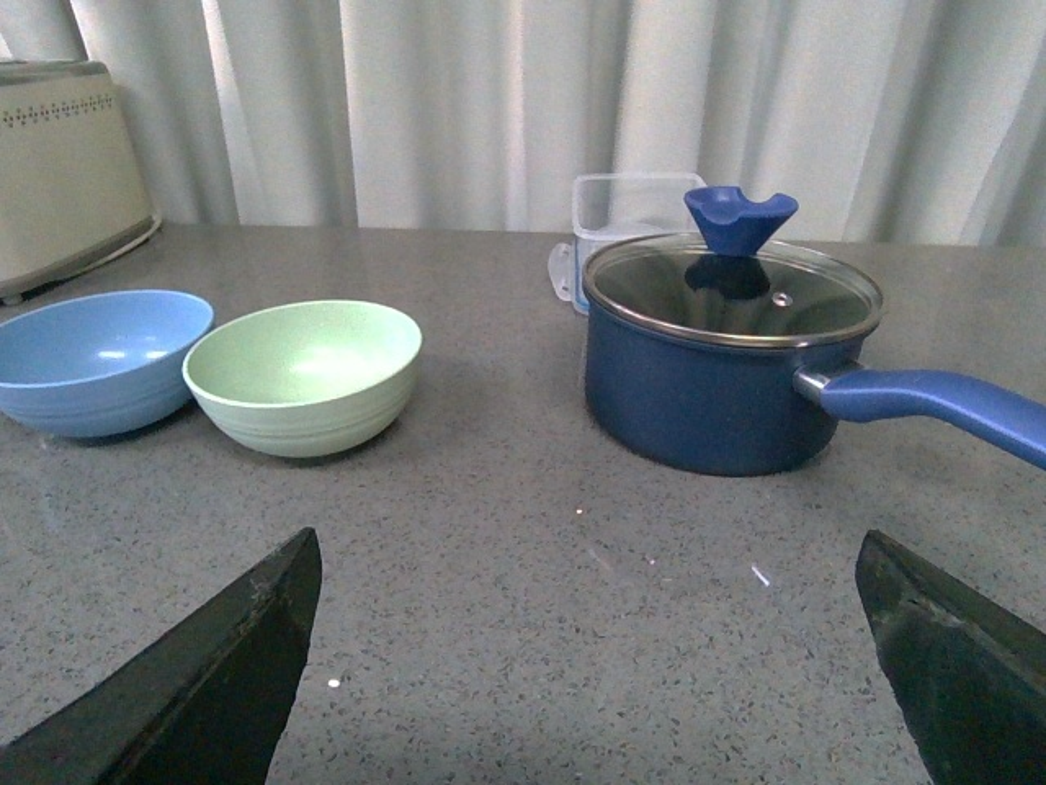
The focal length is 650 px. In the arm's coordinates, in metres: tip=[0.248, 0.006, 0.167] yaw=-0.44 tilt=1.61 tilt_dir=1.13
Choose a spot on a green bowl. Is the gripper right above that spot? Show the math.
Green bowl: pixel (303, 380)
Where the gripper would land: below the image
Error right in the image ≈ -0.162 m
Error up in the image ≈ 0.321 m
Image right, in the arm's axes = (cos(yaw), sin(yaw)) = (cos(-0.44), sin(-0.44)) = (0.905, -0.426)
Image up, in the arm's axes = (-sin(yaw), cos(yaw)) = (0.426, 0.905)
Move = error right * image right + error up * image up = -0.162 * (0.905, -0.426) + 0.321 * (0.426, 0.905) = (-0.010, 0.360) m
Goal = tip + move = (0.248, 0.006) + (-0.010, 0.360) = (0.238, 0.366) m
Length of the move = sqrt((-0.010)^2 + 0.360^2) = 0.360 m
Lined up (within 0.02 m)? 0.360 >= 0.02, so no
